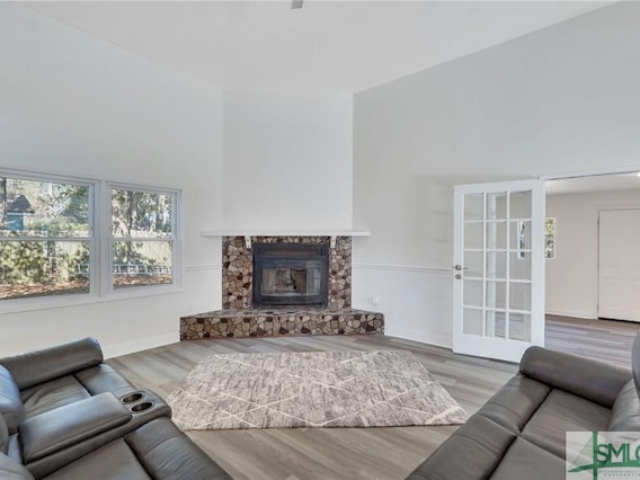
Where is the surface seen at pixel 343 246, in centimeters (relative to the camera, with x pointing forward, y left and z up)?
(505, -35, -10)

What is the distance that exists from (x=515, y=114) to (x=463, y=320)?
2410 millimetres

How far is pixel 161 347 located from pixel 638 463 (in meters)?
4.28

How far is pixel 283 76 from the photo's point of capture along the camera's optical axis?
447 cm

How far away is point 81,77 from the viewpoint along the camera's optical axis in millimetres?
3551

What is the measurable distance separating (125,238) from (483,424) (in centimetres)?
405

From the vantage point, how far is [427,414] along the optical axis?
8.23ft

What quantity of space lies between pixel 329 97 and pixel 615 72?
10.8 ft

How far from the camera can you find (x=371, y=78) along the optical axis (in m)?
4.55

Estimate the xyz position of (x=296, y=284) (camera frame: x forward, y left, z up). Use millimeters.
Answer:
(5169, 357, -692)

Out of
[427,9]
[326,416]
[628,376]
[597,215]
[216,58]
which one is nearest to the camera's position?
[628,376]

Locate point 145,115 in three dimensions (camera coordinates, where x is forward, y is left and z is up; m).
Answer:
(4.07, 2.13, 1.52)

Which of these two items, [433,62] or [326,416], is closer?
[326,416]

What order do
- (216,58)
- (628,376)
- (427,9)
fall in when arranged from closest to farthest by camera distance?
(628,376)
(427,9)
(216,58)

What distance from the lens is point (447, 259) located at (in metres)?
4.15

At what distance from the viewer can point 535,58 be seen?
11.7ft

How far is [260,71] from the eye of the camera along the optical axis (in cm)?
435

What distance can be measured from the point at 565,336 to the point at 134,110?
6435 mm

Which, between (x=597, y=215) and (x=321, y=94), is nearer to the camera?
(x=321, y=94)

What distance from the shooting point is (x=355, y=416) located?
2479 millimetres

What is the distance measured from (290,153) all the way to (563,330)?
4915mm

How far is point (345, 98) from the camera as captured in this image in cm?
504

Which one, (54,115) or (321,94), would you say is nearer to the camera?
(54,115)
